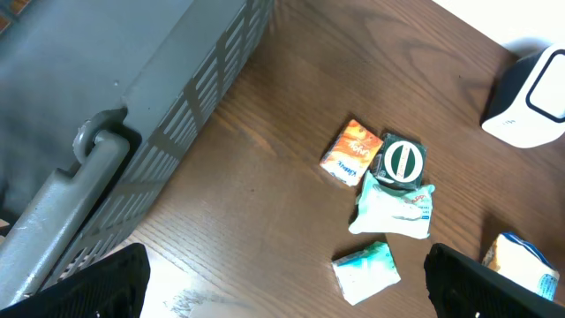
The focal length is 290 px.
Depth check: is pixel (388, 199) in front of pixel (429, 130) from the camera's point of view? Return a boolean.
true
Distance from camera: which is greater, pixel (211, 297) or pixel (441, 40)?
pixel (441, 40)
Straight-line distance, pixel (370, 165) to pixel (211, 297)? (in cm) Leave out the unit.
26.4
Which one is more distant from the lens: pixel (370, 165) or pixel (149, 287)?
pixel (370, 165)
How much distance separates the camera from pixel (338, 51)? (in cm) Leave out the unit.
41.9
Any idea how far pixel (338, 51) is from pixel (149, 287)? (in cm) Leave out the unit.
40.0
